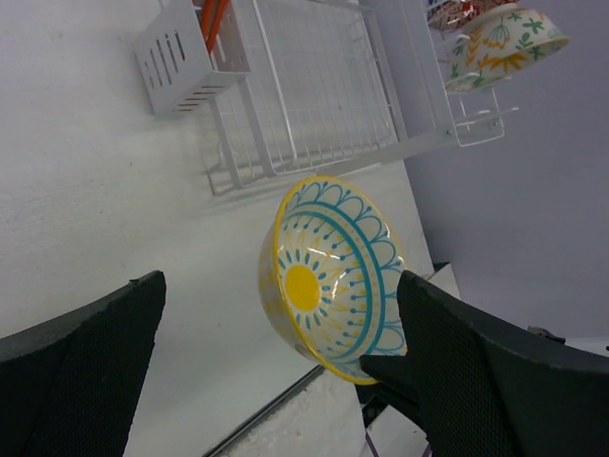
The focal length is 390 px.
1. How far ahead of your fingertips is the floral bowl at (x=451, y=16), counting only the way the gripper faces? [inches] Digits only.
13.3
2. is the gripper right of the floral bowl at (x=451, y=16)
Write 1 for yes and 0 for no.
0
